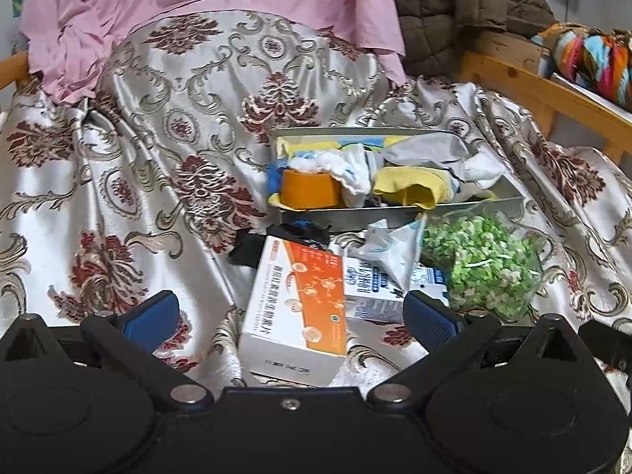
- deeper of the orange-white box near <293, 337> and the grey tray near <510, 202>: grey tray
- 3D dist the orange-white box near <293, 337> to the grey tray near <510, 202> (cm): 37.4
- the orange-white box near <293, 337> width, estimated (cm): 7.6
